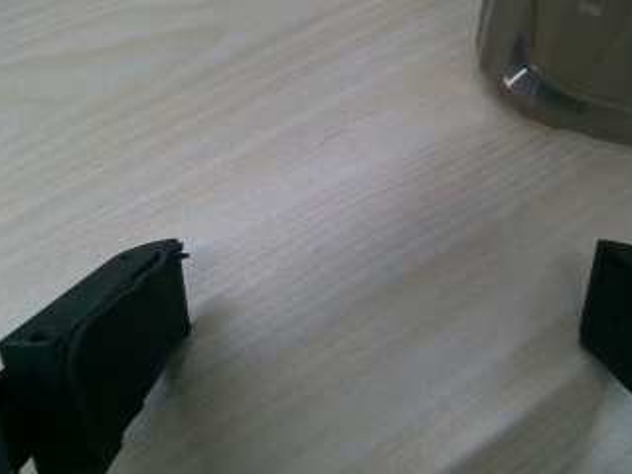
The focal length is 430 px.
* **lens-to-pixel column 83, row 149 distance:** 12.8 cm
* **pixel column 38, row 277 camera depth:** 11.1 cm
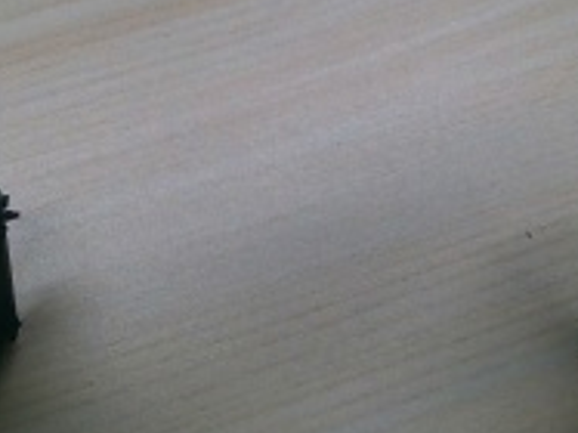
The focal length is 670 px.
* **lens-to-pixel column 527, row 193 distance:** 11.5 cm
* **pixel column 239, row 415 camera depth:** 9.7 cm
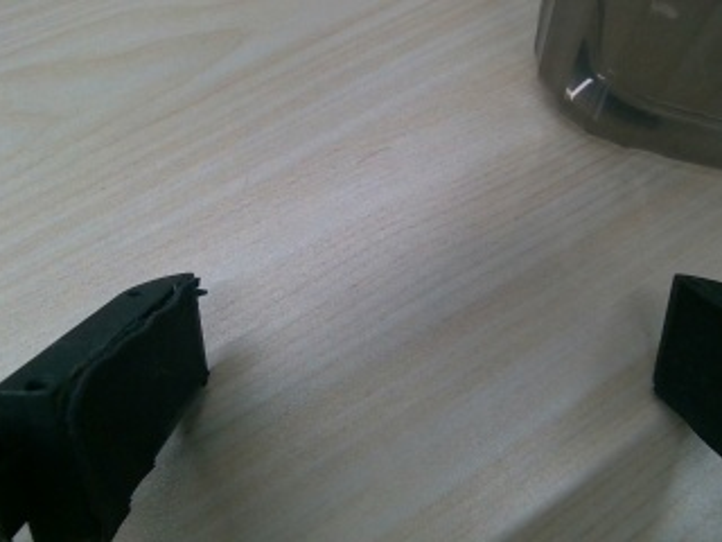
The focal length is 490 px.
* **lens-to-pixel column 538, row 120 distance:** 12.8 cm
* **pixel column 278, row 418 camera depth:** 9.8 cm
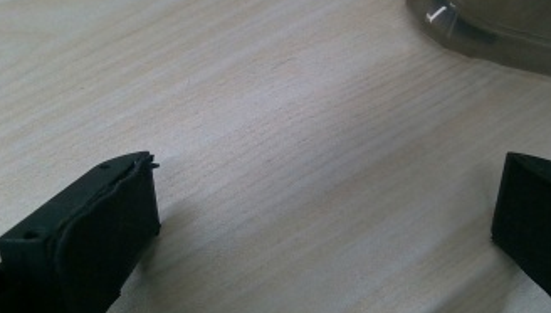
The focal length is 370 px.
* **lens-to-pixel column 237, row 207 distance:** 10.4 cm
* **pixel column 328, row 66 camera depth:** 12.3 cm
